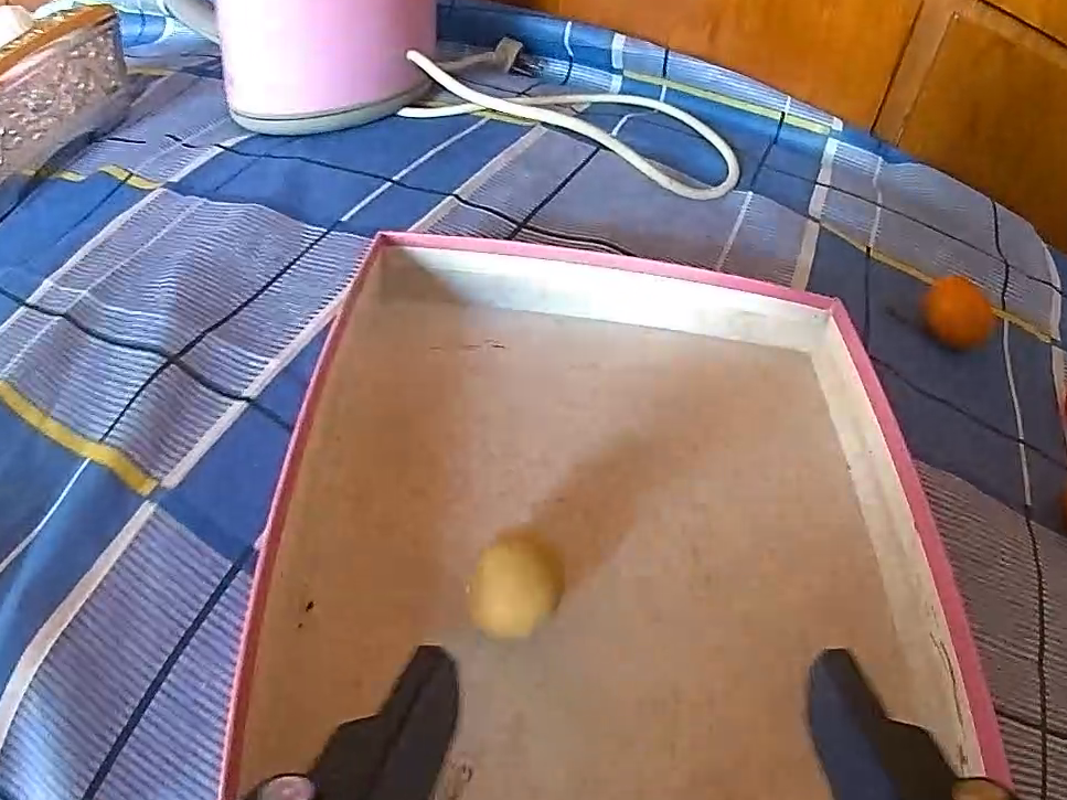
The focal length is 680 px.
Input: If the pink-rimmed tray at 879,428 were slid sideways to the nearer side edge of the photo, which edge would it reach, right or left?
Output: right
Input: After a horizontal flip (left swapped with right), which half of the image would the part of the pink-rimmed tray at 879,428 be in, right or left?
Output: left
